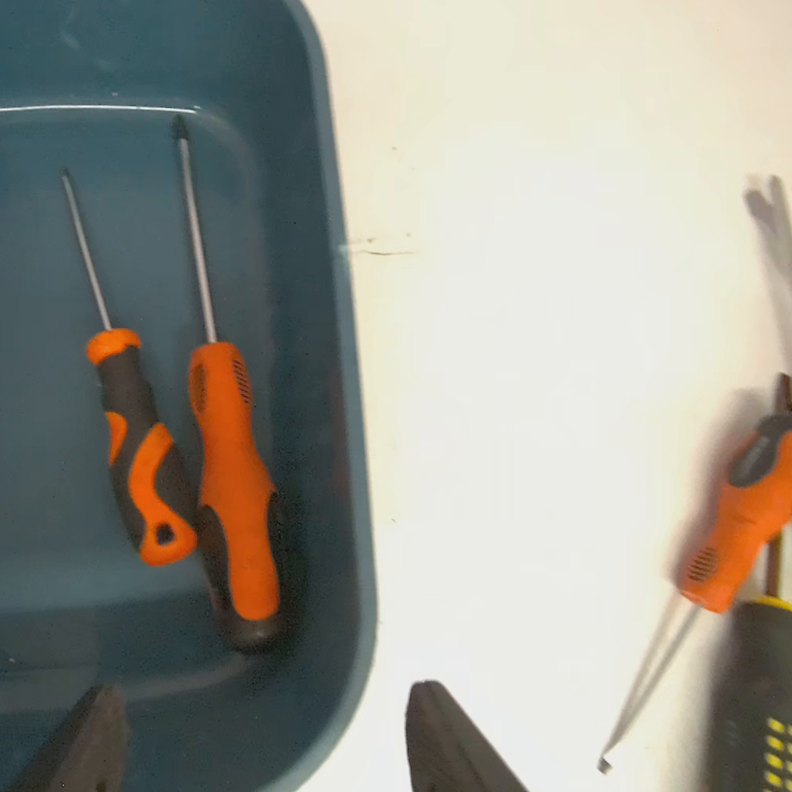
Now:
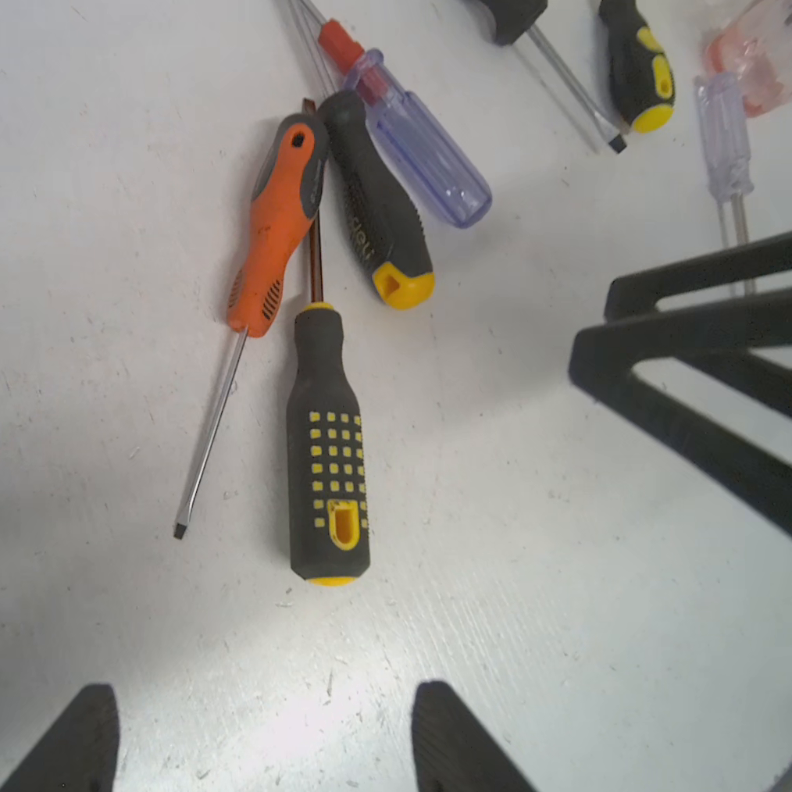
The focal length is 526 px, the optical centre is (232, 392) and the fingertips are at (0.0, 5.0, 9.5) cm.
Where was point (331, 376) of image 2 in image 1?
[791, 685]
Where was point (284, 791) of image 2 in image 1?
out of view
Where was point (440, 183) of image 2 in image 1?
out of view
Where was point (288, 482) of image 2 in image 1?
[711, 761]
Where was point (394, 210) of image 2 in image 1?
out of view
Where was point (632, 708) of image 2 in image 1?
out of view
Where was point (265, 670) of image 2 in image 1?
out of view
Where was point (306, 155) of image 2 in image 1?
out of view
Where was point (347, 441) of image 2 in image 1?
out of view
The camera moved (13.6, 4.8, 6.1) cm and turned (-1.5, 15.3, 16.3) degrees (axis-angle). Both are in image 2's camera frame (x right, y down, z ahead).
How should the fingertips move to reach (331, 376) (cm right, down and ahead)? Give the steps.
In image 1: (791, 685)
Lens distortion: small
With the camera's turn undone = (791, 685) rotated by (1.5, -15.3, -16.3) degrees = (592, 495)
Parallax in x = 592 − 331 = 261 px
Pixels from centre = 592 − 232 = 360 px
Depth = (focal length × move right − pixels from centre × move ahead) ÷ parallax = (526 × 13.6 − 360 × 6.1) ÷ 261 = (7153.6 − 2196) ÷ 261 = 4957.6 ÷ 261 = 19.0 cm
Right of the camera = (x − centre x) × depth ÷ focal length = (331 − 232) × 19.0 ÷ 526 = 3.6 cm
Down from the camera = (y − centre y) × depth ÷ focal length = (376 − 392) × 19.0 ÷ 526 = -0.6 cm
Offset = (right, down, depth) − fingertips = (3.6, -0.6, 19.0) − (0.0, 5.0, 9.5) = (3.6, -5.6, 9.5) cm
Between the fingers? no
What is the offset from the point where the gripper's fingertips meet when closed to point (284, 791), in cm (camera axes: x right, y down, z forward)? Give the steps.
In image 1: out of view, so can't triangulate
Depth ≈ 17.6 cm
Right of the camera ≈ 1.7 cm
Down from the camera ≈ 12.5 cm
Offset = (right, down, depth) − fingertips = (1.7, 12.5, 17.6) − (0.0, 5.0, 9.5) = (1.7, 7.5, 8.1) cm
Between the fingers? no
